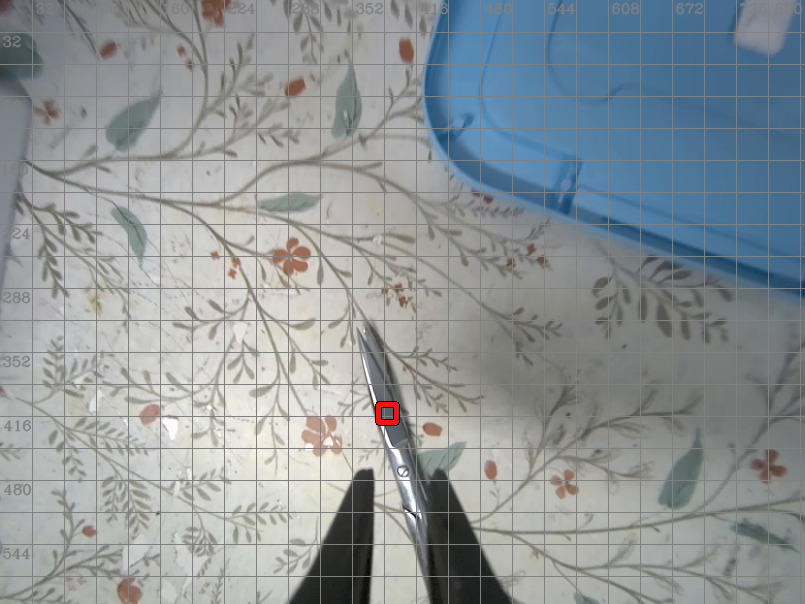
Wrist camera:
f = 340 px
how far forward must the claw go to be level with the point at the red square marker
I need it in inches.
2.0 in

